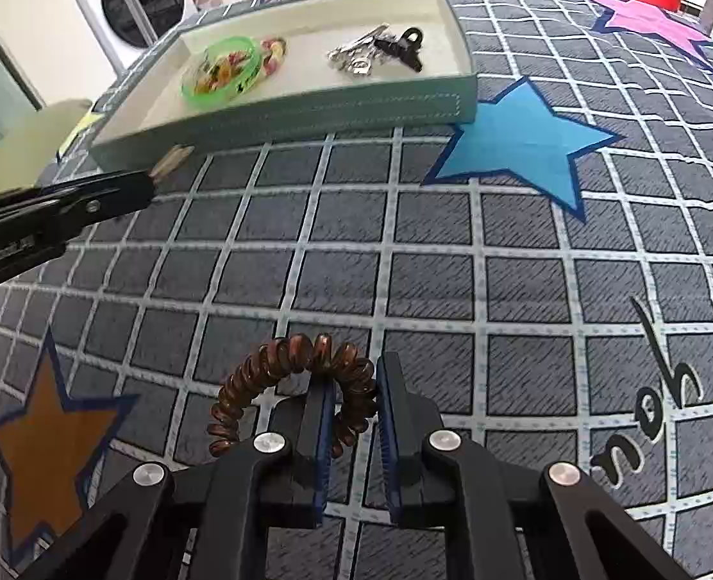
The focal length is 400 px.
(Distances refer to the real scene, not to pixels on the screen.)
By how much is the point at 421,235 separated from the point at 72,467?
222 millimetres

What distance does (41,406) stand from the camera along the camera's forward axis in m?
0.175

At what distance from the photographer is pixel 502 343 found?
0.502ft

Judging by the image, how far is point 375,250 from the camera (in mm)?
187

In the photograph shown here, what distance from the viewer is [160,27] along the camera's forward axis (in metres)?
1.301

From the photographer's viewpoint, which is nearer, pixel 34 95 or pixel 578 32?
pixel 578 32

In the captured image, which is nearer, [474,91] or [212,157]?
[474,91]

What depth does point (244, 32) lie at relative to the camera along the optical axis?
0.342 metres

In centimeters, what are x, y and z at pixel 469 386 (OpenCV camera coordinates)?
(4.4, 3.8, 14.7)

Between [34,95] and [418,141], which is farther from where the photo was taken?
[34,95]

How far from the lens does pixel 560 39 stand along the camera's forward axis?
0.864 ft

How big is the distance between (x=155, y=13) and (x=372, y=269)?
182.7 centimetres

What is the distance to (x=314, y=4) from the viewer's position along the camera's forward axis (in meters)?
0.320

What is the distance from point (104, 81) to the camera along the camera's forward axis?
886 mm

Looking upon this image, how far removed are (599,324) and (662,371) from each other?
0.126 feet

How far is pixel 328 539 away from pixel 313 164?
0.195m

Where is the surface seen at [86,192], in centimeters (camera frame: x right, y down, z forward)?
(-11.5, -4.0, 13.6)
